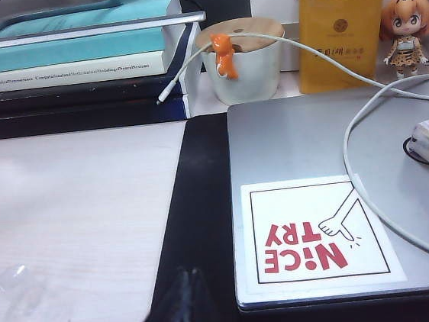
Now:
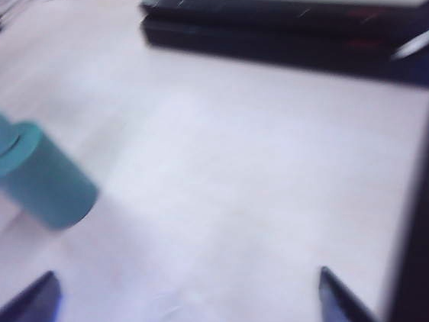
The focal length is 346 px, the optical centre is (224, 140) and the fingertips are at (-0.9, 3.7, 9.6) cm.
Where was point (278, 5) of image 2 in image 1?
[74, 87]
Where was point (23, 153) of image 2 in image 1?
out of view
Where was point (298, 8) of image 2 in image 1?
[89, 86]
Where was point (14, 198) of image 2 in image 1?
out of view
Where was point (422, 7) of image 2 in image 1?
[167, 72]
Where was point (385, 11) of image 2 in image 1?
[147, 78]
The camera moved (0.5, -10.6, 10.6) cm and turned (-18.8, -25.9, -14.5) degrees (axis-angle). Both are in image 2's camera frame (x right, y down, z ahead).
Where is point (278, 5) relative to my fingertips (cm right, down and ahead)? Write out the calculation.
Same point in image 1: (74, 87)
Lens distortion: small
With the camera's turn undone = (74, 87) rotated by (18.8, 25.9, 14.5) degrees = (265, -50)
Parallax in y = -50 - 5 = -55 px
Pixels from centre = -50 - 140 = -190 px
Depth = (focal length · move down - pixels from centre · move ahead) / parallax = (346 · (-10.6) - (-190) · 10.6) / (-55) = (-3667.6 - (-2014)) / (-55) = -1653.6 / (-55) = 30.1 cm
Right of the camera = (x - centre x) · depth / focal length = (278 - 224) · 30.1 / 346 = 4.7 cm
Down from the camera = (y - centre y) · depth / focal length = (5 - 140) · 30.1 / 346 = -11.7 cm
From the fingertips = (right, down, depth) - fingertips = (4.7, -11.7, 30.1) - (-0.9, 3.7, 9.6) = (5.6, -15.4, 20.5) cm
Is that point where the fingertips would close? no
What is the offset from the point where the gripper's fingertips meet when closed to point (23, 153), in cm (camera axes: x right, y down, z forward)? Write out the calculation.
Same point in image 1: out of view, so can't triangulate
Depth ≈ 20.2 cm
Right of the camera = (x - centre x) · depth / focal length = (23 - 224) · 20.2 / 346 = -11.7 cm
Down from the camera = (y - centre y) · depth / focal length = (153 - 140) · 20.2 / 346 = 0.8 cm
From the fingertips = (right, down, depth) - fingertips = (-11.7, 0.8, 20.2) - (-0.9, 3.7, 9.6) = (-10.8, -2.9, 10.6) cm
Is that point where the fingertips would close? no
